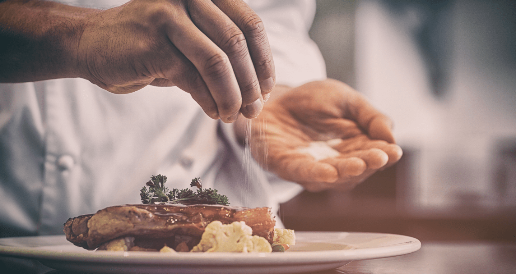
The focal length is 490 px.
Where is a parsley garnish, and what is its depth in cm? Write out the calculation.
Location: (179, 194)
Edges: (141, 190), (226, 198)
Apparent span = √((226 − 141)² + (198 − 190)²) = 85 px
True span ≈ 6.3 cm
Depth = focal length × true span / apparent span = 490 × 6.3 / 85 = 36.3 cm
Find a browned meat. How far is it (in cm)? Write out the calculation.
Location: (161, 221)
Edges: (65, 227), (272, 216)
Apparent span = √((272 − 65)² + (227 − 216)²) = 207 px
True span ≈ 13.5 cm
Depth = focal length × true span / apparent span = 490 × 13.5 / 207 = 32.0 cm
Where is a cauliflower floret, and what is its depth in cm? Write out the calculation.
Location: (231, 239)
Edges: (202, 236), (267, 241)
Apparent span = √((267 − 202)² + (241 − 236)²) = 65 px
True span ≈ 4.0 cm
Depth = focal length × true span / apparent span = 490 × 4.0 / 65 = 30.2 cm
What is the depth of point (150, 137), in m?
0.516
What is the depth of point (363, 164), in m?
0.420
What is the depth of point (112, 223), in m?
0.312
